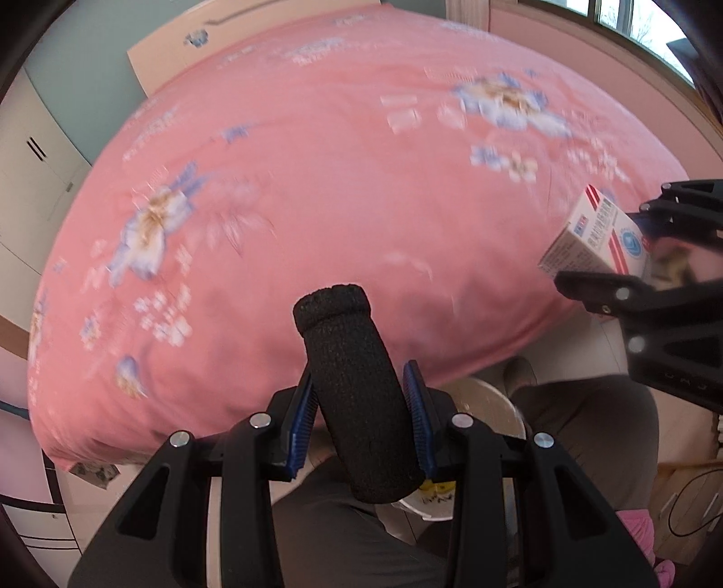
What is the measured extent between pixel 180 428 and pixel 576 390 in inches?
22.37

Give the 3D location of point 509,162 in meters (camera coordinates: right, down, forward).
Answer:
(0.166, -0.159, 0.257)

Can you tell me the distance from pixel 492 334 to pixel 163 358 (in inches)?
13.58

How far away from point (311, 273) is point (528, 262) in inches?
7.87

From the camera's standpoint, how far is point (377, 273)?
0.747 ft

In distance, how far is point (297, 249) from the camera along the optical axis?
246mm

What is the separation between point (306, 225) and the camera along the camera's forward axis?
25.6 cm

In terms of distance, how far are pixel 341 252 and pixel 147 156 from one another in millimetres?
660

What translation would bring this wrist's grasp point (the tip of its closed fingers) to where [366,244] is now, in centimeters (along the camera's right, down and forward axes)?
(0.2, -8.4, 10.8)

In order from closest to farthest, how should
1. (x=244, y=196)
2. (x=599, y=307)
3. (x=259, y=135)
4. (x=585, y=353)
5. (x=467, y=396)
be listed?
1. (x=599, y=307)
2. (x=244, y=196)
3. (x=259, y=135)
4. (x=467, y=396)
5. (x=585, y=353)

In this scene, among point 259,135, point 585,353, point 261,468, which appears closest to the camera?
point 261,468

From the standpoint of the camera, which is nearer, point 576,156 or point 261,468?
point 261,468

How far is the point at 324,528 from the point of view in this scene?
0.244 m

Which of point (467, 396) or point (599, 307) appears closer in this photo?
point (599, 307)

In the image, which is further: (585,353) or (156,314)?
(585,353)

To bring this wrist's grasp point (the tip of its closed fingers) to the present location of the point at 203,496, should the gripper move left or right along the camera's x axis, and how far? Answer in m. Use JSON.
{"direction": "left", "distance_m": 0.046}

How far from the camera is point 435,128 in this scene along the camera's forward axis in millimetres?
300

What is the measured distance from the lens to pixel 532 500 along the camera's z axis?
4.7 cm

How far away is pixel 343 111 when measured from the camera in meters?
0.353

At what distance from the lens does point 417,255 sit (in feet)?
0.752

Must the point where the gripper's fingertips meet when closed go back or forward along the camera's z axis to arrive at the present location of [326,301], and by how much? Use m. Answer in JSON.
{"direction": "back", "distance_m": 0.028}

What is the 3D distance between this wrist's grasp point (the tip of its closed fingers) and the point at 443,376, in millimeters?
209

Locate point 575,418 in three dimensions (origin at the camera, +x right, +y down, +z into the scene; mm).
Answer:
(310, 173, 292)

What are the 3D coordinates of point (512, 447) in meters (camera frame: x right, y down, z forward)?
(0.045, 0.045, 0.067)

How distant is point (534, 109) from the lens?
320mm

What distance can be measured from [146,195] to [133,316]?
10.52 inches

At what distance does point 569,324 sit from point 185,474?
36.29 inches
